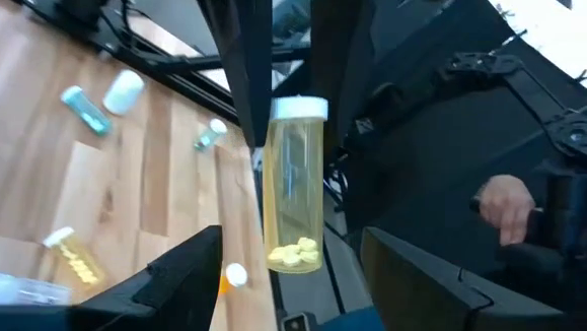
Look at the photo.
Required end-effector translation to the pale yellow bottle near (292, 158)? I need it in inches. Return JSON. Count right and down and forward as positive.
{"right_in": 0.0, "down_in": -0.8, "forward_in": 1.1}
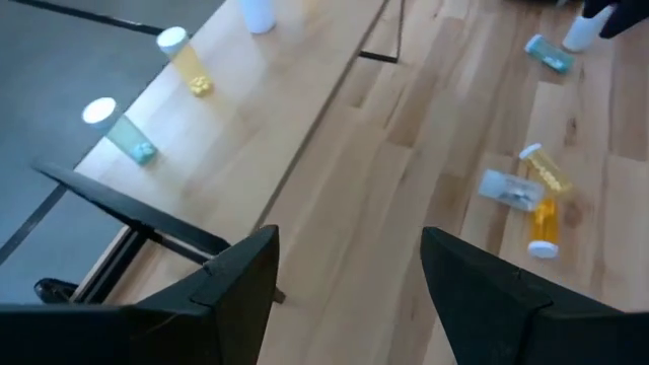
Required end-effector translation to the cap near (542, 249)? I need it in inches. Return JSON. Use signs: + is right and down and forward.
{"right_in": 8.5, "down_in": 4.9, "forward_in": 8.0}
